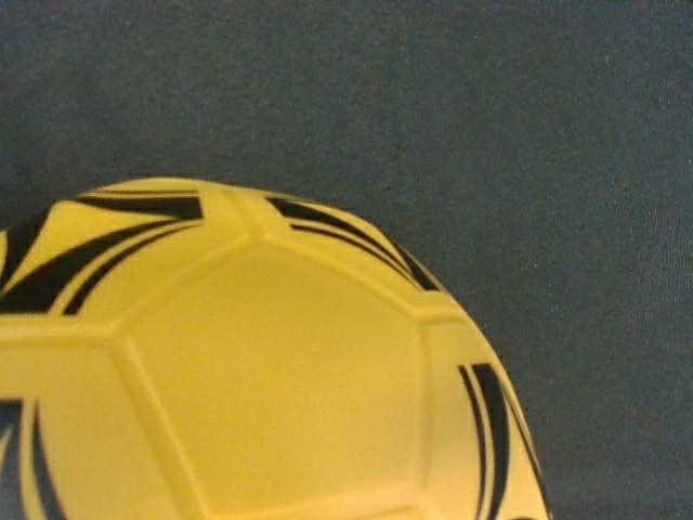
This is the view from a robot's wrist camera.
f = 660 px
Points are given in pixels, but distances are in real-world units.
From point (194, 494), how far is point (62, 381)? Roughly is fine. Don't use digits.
three centimetres
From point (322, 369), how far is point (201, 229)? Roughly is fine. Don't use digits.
four centimetres
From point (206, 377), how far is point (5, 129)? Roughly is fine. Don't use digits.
seventeen centimetres
